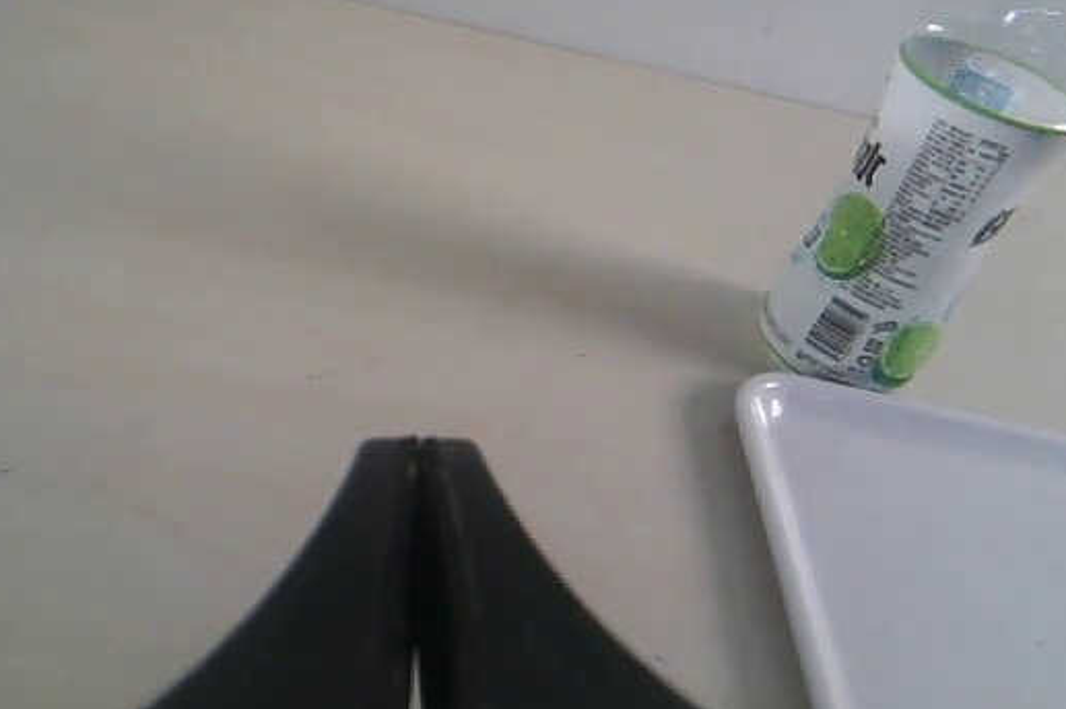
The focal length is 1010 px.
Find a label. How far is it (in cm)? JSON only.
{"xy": [862, 299], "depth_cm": 40.9}
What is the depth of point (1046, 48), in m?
0.36
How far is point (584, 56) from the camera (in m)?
0.67
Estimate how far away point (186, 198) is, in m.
0.44
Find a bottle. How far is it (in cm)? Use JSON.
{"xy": [978, 110], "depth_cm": 35.7}
